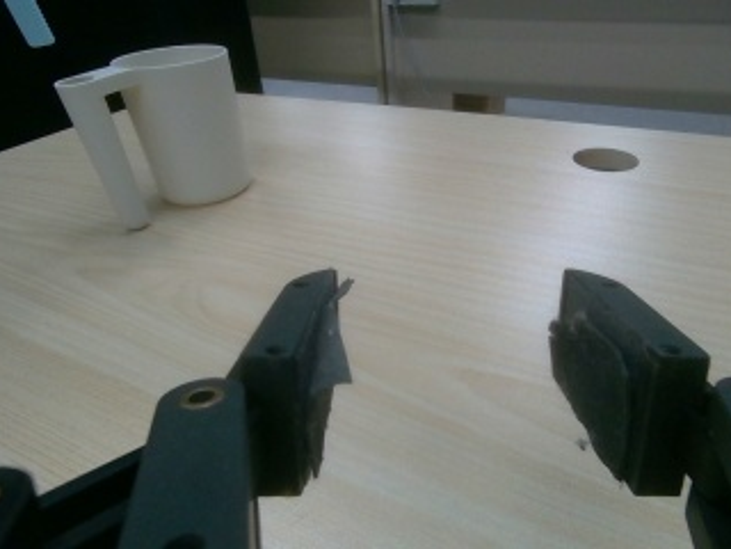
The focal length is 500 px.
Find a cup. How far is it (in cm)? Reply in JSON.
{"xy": [188, 122], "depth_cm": 32.0}
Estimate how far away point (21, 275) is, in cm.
29.8
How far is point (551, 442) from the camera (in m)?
0.185
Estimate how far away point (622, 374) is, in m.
0.077
